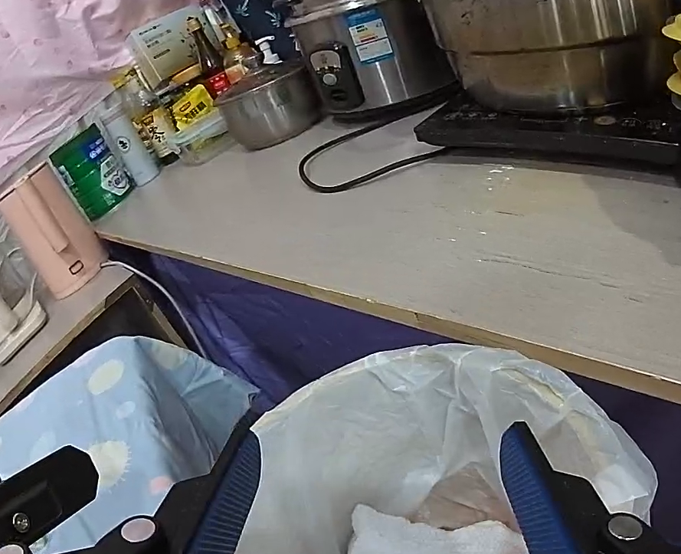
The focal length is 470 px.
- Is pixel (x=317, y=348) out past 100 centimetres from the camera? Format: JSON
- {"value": false}
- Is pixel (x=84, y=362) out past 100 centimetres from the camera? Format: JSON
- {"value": false}
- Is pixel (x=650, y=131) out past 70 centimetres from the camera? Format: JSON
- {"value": false}
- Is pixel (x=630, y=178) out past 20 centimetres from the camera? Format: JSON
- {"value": true}
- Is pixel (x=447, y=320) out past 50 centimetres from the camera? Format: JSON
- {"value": false}
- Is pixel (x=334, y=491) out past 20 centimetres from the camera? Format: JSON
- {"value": true}
